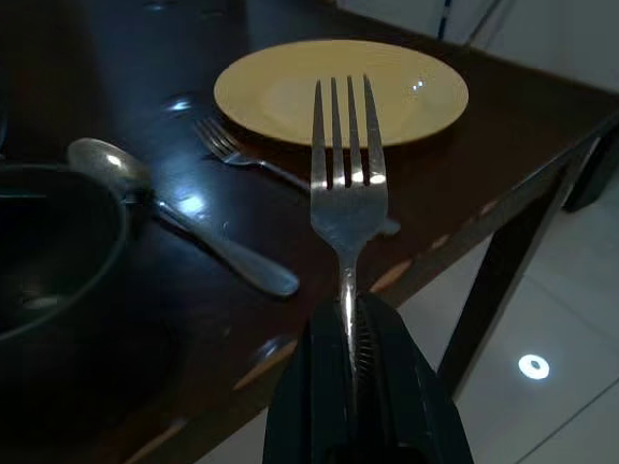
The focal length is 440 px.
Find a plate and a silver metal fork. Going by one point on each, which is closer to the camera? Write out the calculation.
Plate: at (265, 90), depth ≈ 36.6 cm
Silver metal fork: at (348, 208), depth ≈ 12.5 cm
Comparison: 12.5 < 36.6
Closer to the camera: silver metal fork
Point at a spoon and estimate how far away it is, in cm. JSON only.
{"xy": [96, 158], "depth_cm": 27.1}
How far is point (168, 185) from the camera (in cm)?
28.0
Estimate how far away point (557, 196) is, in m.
0.364
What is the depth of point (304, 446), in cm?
6.6
